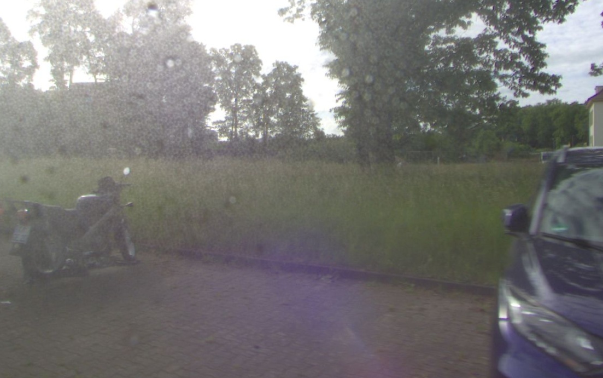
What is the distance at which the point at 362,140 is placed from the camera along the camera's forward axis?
73.7 feet

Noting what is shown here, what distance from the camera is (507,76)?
93.0ft

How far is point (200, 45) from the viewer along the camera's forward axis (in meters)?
53.9

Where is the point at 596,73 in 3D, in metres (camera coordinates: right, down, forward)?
(22.93, -8.86, 46.12)

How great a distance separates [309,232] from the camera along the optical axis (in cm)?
803

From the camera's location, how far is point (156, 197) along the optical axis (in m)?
9.31

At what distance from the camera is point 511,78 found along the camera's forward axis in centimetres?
2831

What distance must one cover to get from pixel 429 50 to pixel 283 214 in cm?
2432

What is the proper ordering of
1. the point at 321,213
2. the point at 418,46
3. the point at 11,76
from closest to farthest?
the point at 321,213, the point at 418,46, the point at 11,76

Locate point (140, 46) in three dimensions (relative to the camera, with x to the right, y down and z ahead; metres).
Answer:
(-16.64, -14.13, 53.21)

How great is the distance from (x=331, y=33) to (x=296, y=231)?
21.0 metres

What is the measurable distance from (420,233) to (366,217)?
0.96 meters

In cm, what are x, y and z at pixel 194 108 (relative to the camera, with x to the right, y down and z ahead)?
(-1180, -841, 5764)

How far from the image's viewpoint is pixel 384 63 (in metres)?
21.0

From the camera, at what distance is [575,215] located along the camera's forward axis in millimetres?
4954

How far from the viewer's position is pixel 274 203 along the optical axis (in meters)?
8.87

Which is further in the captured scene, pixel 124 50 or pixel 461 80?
pixel 124 50

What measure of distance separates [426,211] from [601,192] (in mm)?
4003

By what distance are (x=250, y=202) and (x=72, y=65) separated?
49.3 metres

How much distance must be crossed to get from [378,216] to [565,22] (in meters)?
24.2

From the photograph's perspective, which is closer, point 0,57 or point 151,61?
point 151,61

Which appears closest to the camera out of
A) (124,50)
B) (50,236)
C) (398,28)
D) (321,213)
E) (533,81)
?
(50,236)

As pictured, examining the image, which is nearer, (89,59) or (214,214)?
(214,214)
